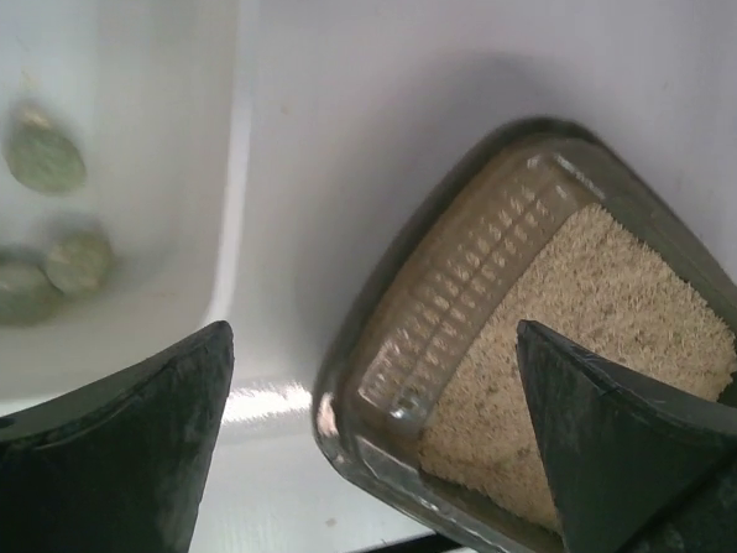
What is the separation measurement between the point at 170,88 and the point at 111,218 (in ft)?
0.262

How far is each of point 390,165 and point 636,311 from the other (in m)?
0.229

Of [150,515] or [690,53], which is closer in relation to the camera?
[150,515]

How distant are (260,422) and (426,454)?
0.404ft

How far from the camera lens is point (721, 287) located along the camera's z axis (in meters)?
0.353

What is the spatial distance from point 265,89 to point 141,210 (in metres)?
0.101

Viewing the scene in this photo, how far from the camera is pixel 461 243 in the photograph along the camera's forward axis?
0.267 metres

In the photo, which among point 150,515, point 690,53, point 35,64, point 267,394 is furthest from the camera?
point 690,53

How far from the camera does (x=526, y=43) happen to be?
32.7 centimetres

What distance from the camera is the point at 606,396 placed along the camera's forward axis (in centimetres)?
9.0

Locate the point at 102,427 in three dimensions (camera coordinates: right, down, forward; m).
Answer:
(-0.044, 0.025, 0.080)

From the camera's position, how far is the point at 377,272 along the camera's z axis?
27.0 cm

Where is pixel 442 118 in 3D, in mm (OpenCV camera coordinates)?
(50, -107, 322)

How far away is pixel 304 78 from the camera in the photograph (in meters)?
0.291

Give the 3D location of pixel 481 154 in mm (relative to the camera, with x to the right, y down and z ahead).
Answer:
(63, -68, 267)

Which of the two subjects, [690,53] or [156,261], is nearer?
[156,261]

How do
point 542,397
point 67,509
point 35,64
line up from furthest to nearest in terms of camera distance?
point 35,64 → point 542,397 → point 67,509

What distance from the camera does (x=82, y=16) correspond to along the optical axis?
0.822 feet

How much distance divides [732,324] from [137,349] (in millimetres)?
444

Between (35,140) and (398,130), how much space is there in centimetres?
20.3

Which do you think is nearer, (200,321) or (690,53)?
(200,321)

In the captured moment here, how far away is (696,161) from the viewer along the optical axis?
394 millimetres

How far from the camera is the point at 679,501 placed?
69mm
